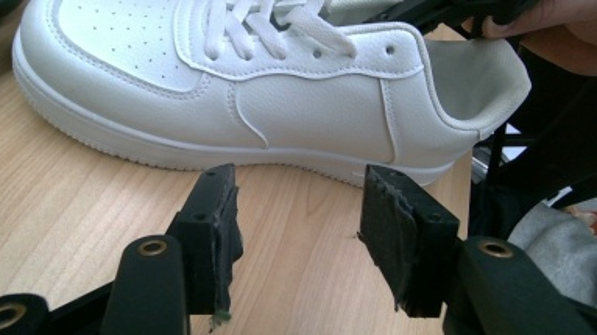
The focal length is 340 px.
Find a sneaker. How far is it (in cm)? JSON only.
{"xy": [194, 84], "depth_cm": 15.9}
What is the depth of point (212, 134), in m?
0.177
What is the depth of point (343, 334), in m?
0.193
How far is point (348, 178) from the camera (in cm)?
22.7
